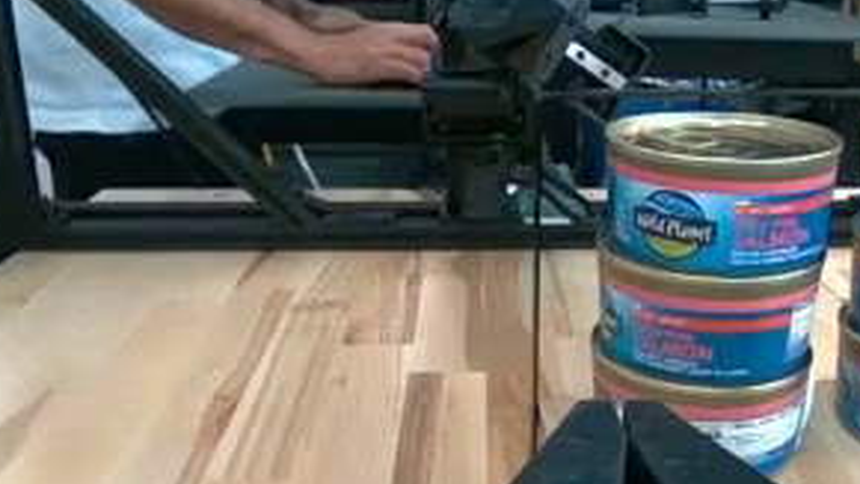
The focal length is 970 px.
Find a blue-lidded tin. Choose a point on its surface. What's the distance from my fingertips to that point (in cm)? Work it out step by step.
Where the fingertips would meet: at (634, 440), depth ~ 10.9 cm
Blue-lidded tin: at (716, 331), depth ~ 35.3 cm
Ahead = object depth - fingertip depth = 35.3 - 10.9 = 24.4 cm
Right of the fingertips ~ 5.4 cm
Down from the fingertips ~ 0.2 cm
Straight-line distance = sqrt(ahead**2 + right**2 + down**2) = sqrt(24.4**2 + 5.4**2 + 0.2**2) = 25.0 cm
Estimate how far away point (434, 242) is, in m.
0.763
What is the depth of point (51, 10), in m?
0.685
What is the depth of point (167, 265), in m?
0.713
